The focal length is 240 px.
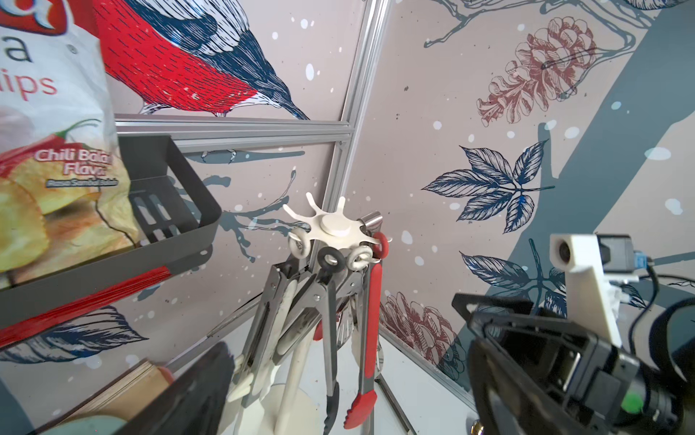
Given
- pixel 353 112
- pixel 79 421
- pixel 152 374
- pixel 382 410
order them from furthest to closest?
pixel 353 112 → pixel 382 410 → pixel 152 374 → pixel 79 421

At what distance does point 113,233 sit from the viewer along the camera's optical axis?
0.19 m

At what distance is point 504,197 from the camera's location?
1.535 ft

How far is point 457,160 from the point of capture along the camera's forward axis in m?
0.50

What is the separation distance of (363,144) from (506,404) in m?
0.57

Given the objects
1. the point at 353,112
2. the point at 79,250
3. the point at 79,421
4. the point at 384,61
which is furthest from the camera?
the point at 353,112

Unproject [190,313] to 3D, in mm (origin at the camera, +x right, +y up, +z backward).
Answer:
(-320, -194, -503)

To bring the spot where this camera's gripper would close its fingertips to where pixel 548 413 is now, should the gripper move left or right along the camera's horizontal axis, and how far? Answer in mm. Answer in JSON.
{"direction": "right", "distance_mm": 50}

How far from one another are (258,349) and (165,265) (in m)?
0.11

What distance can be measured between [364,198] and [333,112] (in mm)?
211

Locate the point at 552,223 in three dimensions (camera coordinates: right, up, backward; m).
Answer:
(0.371, -0.018, -0.438)

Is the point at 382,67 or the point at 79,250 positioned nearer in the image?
the point at 79,250

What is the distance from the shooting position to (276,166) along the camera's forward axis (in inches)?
20.68

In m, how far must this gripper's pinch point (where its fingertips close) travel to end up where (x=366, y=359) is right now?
0.17

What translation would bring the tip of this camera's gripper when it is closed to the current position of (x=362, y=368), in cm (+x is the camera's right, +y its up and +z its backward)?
(1.6, -9.7, -15.2)

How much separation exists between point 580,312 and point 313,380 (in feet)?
1.51

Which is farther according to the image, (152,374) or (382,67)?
(382,67)

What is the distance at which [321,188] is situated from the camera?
2.311ft

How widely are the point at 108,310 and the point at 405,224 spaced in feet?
1.87

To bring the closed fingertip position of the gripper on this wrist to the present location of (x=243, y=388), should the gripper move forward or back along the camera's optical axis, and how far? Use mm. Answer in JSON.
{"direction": "forward", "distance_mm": 121}

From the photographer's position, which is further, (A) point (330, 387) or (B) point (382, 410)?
(B) point (382, 410)

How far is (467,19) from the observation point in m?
0.43

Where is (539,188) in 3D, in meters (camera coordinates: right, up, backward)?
(0.344, 0.040, -0.435)

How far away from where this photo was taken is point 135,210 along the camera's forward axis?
25.2 cm

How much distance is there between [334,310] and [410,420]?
1.425 ft

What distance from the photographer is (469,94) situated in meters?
0.46

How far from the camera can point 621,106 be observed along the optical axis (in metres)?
0.36
